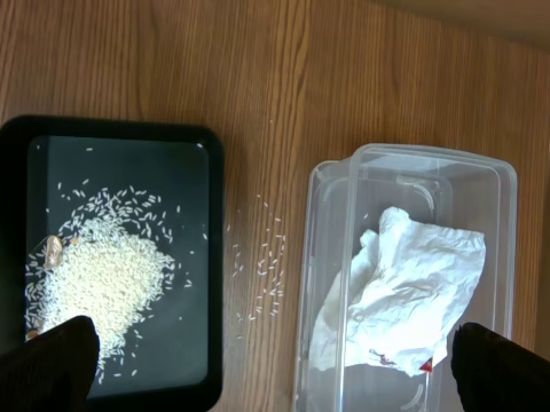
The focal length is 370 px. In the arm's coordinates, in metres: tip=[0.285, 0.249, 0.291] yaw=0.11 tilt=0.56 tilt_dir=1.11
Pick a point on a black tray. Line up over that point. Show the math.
Black tray: at (157, 158)
Where the gripper would land: (182, 242)
Error right in the picture ≈ -0.025 m
Error up in the picture ≈ 0.084 m
Picture right, in the arm's axes = (cos(yaw), sin(yaw)) = (cos(0.11), sin(0.11)) = (0.994, 0.110)
Picture up, in the arm's axes = (-sin(yaw), cos(yaw)) = (-0.110, 0.994)
Move = error right × picture right + error up × picture up = -0.025 × (0.994, 0.110) + 0.084 × (-0.110, 0.994) = (-0.034, 0.081) m
Target = tip + move = (0.285, 0.249) + (-0.034, 0.081) = (0.251, 0.330) m
Length of the move = √((-0.034)² + 0.081²) = 0.088 m
Already lined up (within 0.02 m)? 0.088 ≥ 0.02, so no
